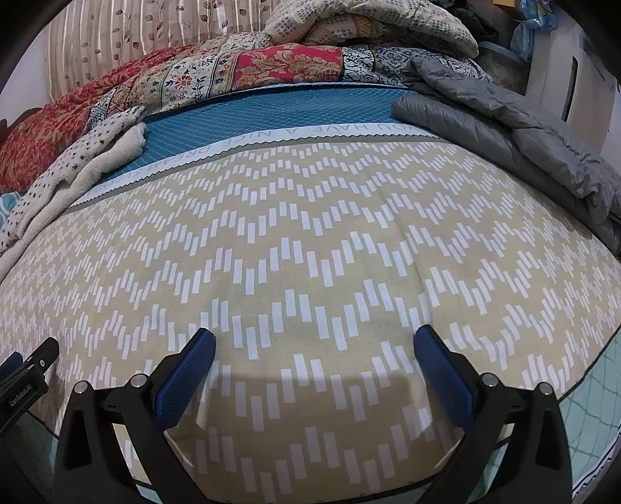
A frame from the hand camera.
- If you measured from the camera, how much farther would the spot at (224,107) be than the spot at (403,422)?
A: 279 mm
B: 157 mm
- A
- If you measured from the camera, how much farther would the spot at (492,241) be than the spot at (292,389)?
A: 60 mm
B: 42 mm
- B
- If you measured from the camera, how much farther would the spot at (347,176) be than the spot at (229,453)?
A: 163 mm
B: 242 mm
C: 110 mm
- C
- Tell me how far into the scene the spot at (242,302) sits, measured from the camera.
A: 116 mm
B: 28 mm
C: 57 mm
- A
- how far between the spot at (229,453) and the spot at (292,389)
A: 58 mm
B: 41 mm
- B
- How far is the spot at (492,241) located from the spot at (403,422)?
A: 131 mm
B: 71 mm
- A
